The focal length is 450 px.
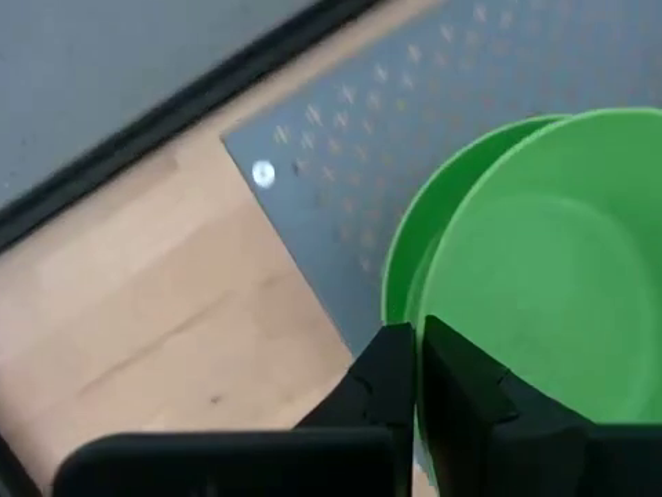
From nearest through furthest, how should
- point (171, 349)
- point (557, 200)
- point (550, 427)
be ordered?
point (550, 427), point (557, 200), point (171, 349)

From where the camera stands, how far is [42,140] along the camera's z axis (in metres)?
0.342

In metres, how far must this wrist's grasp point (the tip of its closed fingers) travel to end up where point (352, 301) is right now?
0.081

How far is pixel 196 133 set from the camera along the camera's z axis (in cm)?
33.4

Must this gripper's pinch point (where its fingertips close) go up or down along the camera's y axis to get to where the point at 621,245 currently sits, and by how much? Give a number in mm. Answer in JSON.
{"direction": "up", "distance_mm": 21}

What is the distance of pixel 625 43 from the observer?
0.176m

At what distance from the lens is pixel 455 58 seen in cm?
18.2

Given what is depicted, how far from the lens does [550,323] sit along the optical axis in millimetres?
140

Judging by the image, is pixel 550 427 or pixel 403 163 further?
pixel 403 163

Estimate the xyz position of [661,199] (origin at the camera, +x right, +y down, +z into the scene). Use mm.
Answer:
(103, -15, 130)

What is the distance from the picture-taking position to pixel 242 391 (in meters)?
0.334

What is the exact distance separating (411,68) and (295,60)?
0.168 m

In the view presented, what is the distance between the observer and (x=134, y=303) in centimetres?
34.0

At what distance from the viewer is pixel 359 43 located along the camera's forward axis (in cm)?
32.3

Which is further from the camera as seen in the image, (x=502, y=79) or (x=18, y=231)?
(x=18, y=231)

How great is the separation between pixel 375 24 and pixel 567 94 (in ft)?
0.607

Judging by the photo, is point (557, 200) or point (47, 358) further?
point (47, 358)

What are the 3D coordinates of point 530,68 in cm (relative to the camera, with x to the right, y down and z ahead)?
(8.3, -7.5, 17.9)

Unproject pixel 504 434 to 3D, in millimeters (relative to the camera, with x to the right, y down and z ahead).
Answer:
(21, 23, 53)

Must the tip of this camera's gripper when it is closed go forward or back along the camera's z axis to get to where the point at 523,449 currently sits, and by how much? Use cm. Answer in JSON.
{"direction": "back", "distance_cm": 6.2}

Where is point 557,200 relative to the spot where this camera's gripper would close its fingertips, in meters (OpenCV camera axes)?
(0.054, -0.035, 0.029)

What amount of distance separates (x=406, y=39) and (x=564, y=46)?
6.6cm

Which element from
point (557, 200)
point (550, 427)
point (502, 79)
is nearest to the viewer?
point (550, 427)

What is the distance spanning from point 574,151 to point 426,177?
0.067 m

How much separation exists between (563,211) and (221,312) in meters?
0.257

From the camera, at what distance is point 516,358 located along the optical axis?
5.44 inches

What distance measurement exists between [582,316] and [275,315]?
228 millimetres
